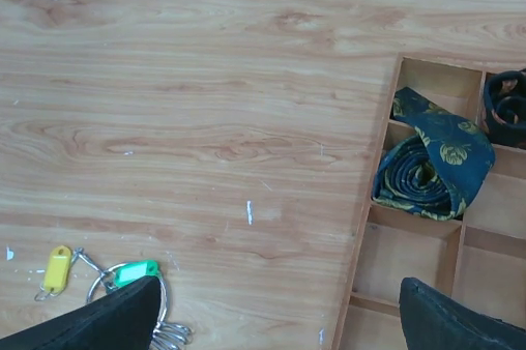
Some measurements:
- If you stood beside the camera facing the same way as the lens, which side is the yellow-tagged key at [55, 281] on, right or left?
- left
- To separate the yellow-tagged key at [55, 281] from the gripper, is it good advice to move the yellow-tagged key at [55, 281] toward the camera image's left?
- yes
